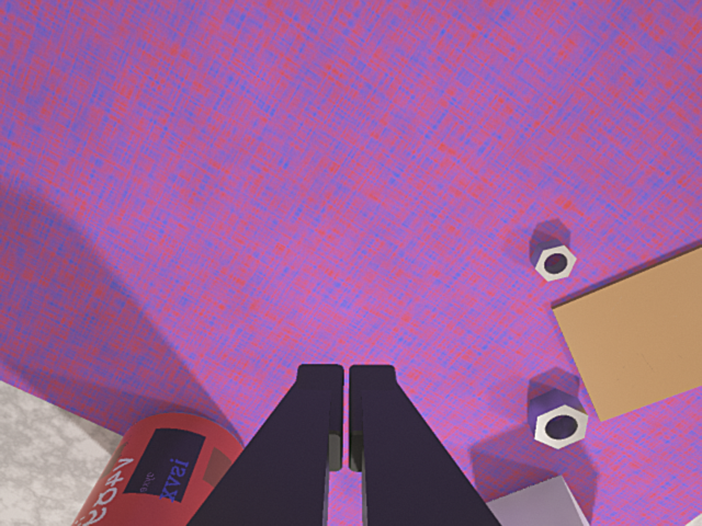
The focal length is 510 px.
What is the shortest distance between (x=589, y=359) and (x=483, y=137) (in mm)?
129

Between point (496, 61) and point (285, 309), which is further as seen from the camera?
point (285, 309)

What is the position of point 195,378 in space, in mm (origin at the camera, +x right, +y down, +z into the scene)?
(-83, 62, 272)

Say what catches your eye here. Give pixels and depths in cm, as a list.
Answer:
- nut (559, 266): 23.6 cm
- tile (638, 334): 25.3 cm

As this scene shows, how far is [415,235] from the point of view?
0.236 m

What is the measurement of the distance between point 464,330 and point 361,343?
5.3cm

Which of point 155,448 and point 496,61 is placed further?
point 155,448

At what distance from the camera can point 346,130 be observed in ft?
0.710

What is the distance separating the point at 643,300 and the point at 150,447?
9.90 inches

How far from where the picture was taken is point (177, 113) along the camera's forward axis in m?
0.215

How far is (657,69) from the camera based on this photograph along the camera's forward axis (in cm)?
20.4

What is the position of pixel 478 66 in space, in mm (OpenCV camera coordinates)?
(51, -79, 205)

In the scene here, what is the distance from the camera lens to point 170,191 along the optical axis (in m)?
0.229

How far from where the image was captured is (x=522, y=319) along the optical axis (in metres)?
0.253

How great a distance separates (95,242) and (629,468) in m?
0.313

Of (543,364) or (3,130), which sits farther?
(543,364)

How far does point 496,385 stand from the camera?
0.887 feet

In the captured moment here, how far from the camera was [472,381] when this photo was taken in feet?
0.885
